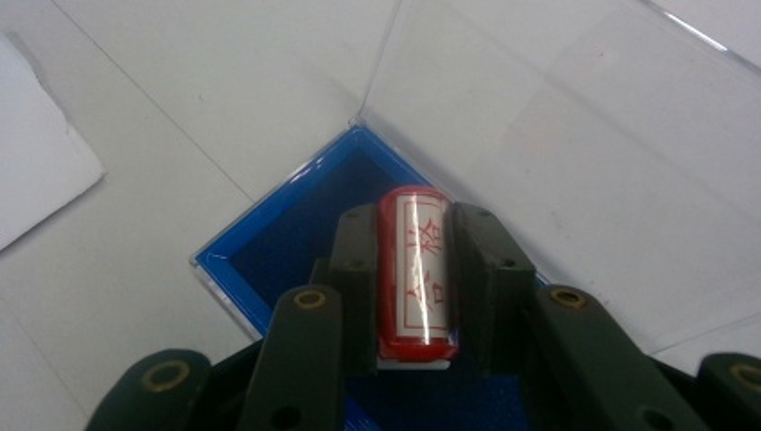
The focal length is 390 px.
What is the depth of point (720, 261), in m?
0.16
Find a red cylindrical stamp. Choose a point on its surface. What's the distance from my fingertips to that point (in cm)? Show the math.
Where the fingertips would meet: at (410, 237), depth: about 11.2 cm
Red cylindrical stamp: at (415, 334), depth: about 8.4 cm
Forward = object depth - fingertip depth = 8.4 - 11.2 = -2.8 cm
Right of the fingertips: about -0.1 cm
Down from the fingertips: about 1.9 cm
Distance = sqrt(forward^2 + right^2 + down^2) = sqrt((-2.8)^2 + (-0.1)^2 + 1.9^2) = 3.4 cm
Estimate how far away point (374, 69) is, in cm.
19.3
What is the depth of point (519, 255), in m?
0.08
